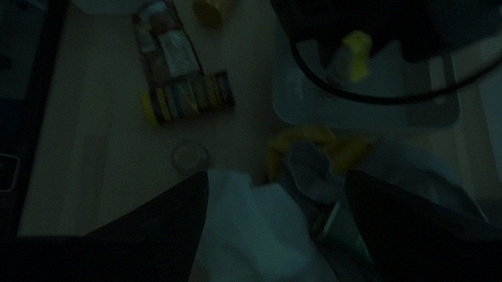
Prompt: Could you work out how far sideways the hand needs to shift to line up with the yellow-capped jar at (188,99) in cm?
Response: Should be 8.3 centimetres left.

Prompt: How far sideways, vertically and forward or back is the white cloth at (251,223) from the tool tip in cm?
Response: To get to the white cloth at (251,223): 0.9 centimetres left, 6.8 centimetres down and 5.9 centimetres forward.

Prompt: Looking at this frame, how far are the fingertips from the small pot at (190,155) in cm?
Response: 18.0 centimetres in a straight line.

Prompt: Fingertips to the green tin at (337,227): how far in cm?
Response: I'd put it at 9.8 centimetres.

